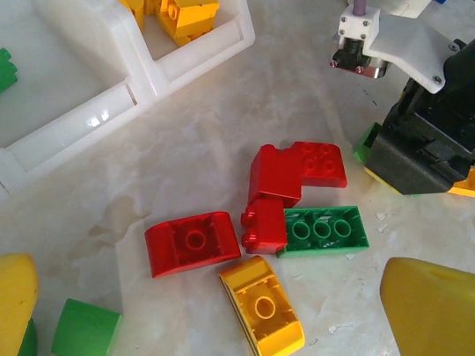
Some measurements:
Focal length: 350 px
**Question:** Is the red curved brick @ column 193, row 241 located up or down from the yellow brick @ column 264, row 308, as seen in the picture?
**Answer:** up

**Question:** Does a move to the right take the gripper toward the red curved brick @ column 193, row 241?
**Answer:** no

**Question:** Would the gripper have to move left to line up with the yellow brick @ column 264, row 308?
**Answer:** no

